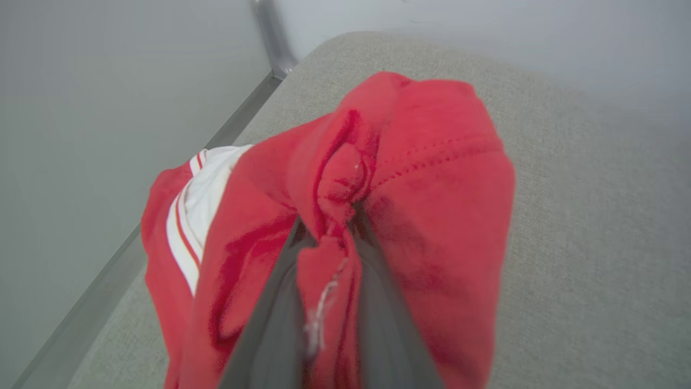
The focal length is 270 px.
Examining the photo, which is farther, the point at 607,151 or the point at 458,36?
the point at 458,36

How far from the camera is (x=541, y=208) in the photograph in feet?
0.645

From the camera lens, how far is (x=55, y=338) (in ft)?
1.351

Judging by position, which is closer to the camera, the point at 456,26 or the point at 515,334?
the point at 515,334

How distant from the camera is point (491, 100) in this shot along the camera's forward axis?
0.249 meters

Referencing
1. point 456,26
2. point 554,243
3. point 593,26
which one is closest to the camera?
point 554,243

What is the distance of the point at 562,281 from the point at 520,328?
0.046 meters

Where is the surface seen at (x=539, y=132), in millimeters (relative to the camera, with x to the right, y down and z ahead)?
(174, -48, 231)

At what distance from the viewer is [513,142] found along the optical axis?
225 mm

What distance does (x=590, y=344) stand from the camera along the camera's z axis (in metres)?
0.157

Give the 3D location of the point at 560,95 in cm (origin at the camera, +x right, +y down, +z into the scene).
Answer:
(21.5, -9.0, 25.5)

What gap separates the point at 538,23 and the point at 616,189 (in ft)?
0.908

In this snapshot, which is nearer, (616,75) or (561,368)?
(561,368)

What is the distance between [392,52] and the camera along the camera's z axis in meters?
0.293

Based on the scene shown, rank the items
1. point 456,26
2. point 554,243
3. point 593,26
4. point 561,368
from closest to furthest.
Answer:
point 561,368, point 554,243, point 593,26, point 456,26

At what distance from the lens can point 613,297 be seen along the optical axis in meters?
0.167

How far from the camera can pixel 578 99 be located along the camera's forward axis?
254 millimetres

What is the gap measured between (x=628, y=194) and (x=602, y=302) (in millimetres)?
98

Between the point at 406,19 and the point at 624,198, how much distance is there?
40.8 centimetres

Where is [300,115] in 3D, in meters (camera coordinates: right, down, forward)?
(-0.041, -0.067, 0.252)

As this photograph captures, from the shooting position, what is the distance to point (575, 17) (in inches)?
12.68

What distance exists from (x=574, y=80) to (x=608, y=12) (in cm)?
10.1

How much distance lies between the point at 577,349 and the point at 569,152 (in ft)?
0.506
